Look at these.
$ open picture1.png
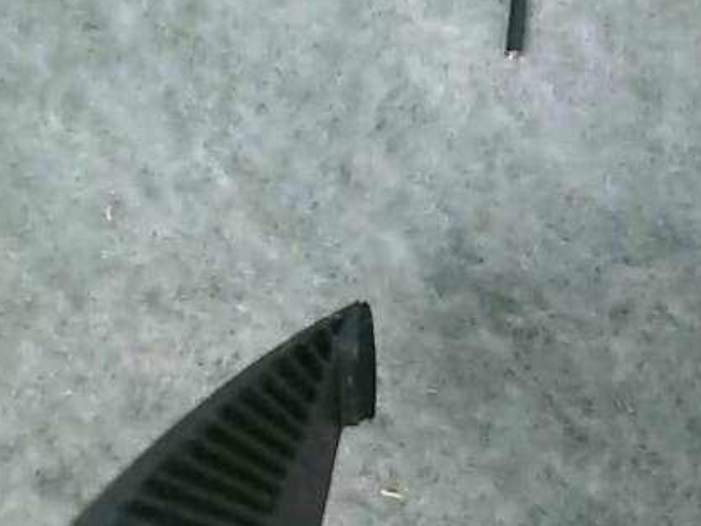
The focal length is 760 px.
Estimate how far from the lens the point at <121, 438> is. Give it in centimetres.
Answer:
Around 15.0 centimetres.
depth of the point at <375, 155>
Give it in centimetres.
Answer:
Around 14.3 centimetres.
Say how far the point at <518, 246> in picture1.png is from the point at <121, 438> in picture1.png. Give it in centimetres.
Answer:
Around 8.2 centimetres.
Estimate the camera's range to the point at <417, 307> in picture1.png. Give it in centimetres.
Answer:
Around 14.6 centimetres.
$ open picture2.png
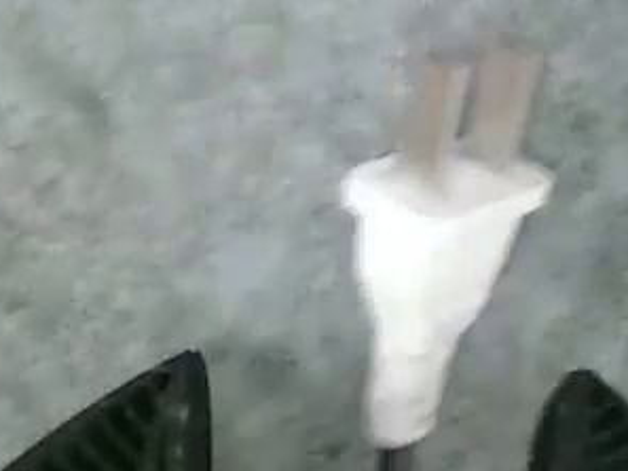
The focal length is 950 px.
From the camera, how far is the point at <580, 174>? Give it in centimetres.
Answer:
Around 12.7 centimetres.
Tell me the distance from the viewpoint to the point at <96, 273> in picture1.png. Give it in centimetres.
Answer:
Around 14.8 centimetres.
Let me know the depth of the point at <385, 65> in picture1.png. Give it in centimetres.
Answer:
Around 14.2 centimetres.
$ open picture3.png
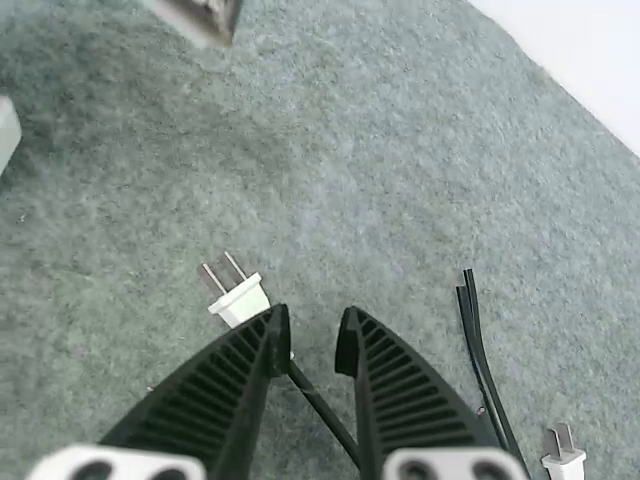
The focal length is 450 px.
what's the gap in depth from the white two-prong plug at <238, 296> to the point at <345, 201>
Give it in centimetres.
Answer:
Around 5.7 centimetres.
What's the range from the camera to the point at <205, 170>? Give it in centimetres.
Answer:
Around 21.1 centimetres.
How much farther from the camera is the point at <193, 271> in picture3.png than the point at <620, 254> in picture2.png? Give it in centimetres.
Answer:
5.8 centimetres.
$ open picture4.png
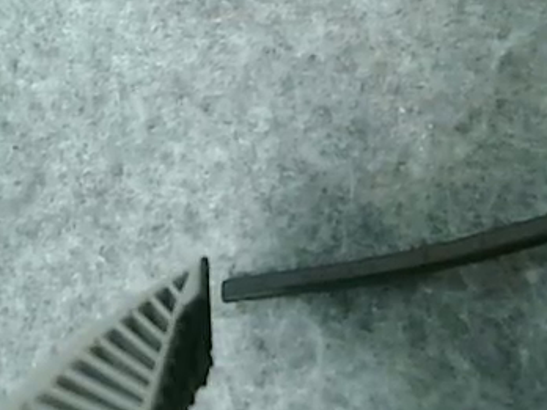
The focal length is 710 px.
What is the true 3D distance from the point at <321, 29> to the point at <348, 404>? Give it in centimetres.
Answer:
Around 8.4 centimetres.
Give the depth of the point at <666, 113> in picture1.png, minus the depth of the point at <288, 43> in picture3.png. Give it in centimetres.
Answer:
-12.7 centimetres.
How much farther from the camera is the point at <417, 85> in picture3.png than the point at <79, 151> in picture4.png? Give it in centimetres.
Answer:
13.4 centimetres.
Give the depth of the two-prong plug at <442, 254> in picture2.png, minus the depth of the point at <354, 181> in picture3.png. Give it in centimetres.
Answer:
-14.1 centimetres.
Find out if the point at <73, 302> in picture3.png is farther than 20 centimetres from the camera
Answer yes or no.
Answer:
No.
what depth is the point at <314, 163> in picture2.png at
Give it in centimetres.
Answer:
Around 12.0 centimetres.
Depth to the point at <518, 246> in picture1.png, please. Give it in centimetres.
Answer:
Around 14.4 centimetres.
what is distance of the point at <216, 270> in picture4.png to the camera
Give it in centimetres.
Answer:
Around 16.3 centimetres.
